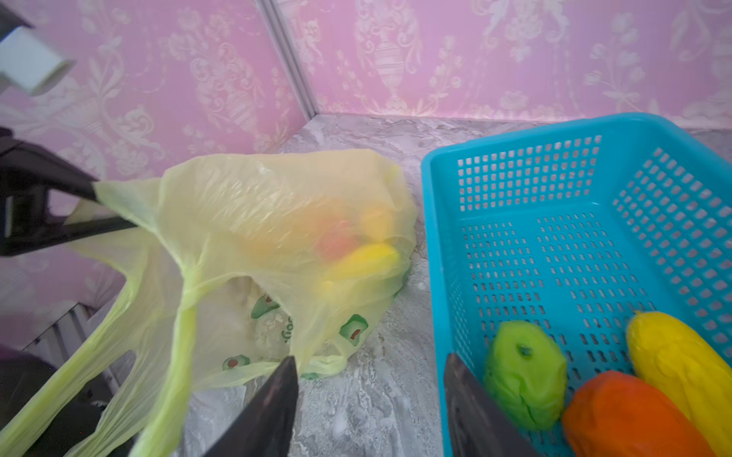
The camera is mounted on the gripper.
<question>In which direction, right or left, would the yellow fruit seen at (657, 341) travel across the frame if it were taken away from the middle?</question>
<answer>right</answer>
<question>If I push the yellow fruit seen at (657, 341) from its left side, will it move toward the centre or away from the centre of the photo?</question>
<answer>away from the centre</answer>
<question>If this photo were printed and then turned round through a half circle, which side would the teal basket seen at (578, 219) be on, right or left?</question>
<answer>left</answer>
